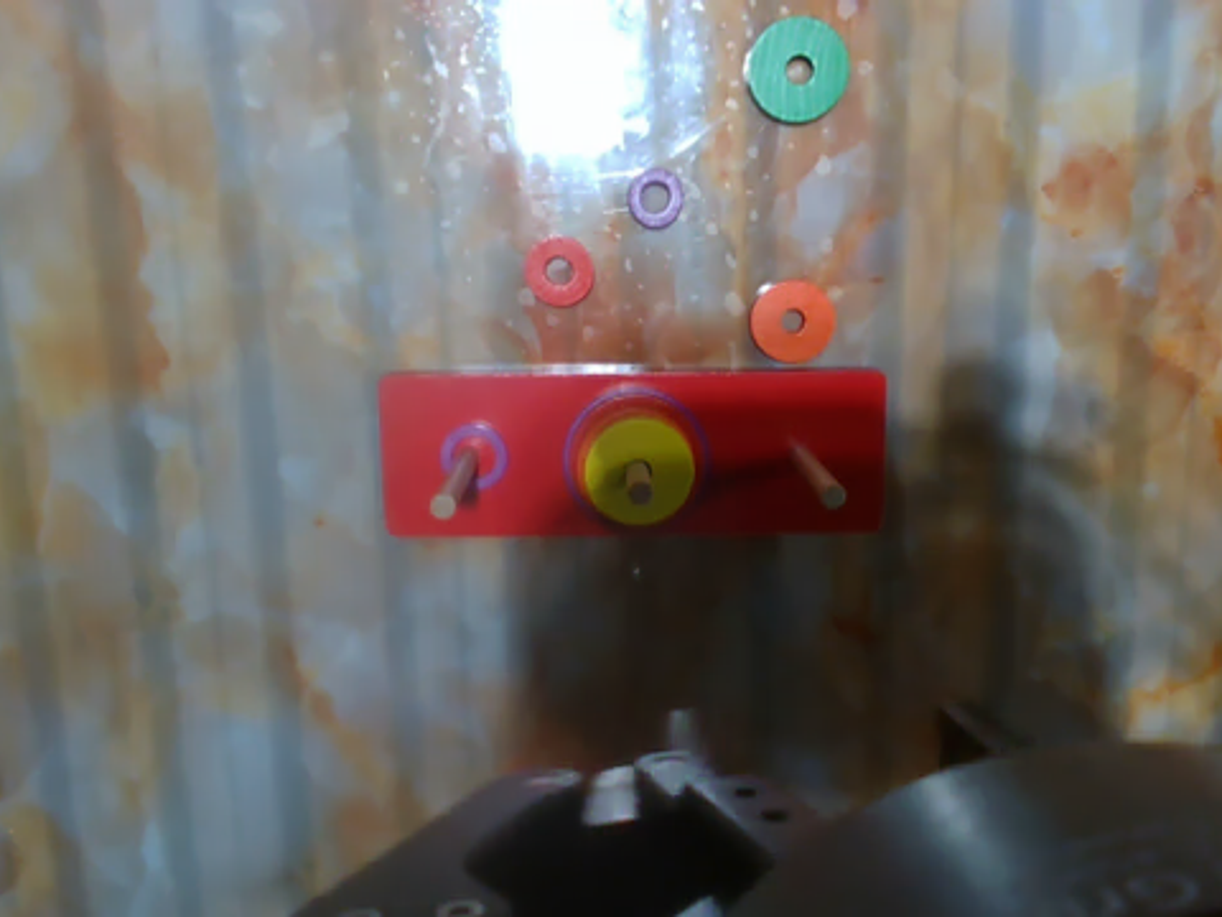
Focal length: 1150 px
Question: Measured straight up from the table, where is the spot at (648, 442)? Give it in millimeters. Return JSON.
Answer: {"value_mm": 39}

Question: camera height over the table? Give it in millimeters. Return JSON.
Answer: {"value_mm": 412}

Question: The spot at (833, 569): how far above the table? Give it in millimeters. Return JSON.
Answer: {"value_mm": 0}

